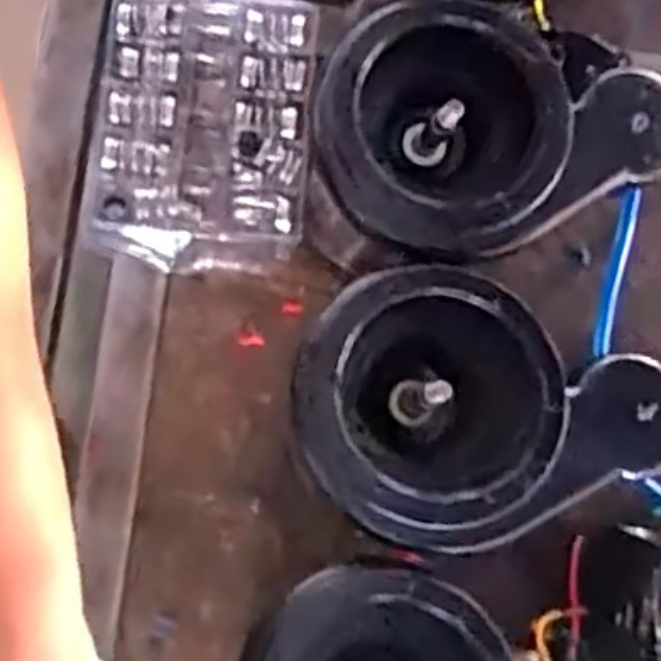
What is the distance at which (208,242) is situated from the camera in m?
0.586

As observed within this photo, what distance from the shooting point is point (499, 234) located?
1.491ft

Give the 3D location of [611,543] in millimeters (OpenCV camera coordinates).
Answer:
(159, 121, 599)

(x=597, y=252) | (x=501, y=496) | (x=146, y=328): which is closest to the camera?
(x=501, y=496)

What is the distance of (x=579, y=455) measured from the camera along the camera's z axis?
440 millimetres

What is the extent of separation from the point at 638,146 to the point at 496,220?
0.075 metres

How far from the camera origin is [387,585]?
0.419 metres

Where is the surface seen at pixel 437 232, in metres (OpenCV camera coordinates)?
(0.047, -0.044, 0.449)

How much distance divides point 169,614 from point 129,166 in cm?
26.3

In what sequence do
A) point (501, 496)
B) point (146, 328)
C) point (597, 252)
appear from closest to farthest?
point (501, 496)
point (146, 328)
point (597, 252)

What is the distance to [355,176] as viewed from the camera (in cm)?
45.6

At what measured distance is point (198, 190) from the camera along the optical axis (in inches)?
23.43

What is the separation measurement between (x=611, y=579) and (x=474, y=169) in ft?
0.860

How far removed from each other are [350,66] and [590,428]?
190 mm

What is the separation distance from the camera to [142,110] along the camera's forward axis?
0.604 meters

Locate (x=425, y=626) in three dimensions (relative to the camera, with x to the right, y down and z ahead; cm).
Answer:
(4.0, 12.7, 44.8)

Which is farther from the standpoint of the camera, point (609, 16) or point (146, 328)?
point (609, 16)

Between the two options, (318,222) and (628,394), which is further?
(318,222)

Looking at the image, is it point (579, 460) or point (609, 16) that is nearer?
point (579, 460)

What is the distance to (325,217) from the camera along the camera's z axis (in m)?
0.592

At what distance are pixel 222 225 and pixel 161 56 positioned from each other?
0.387 feet

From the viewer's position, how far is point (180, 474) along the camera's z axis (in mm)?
615
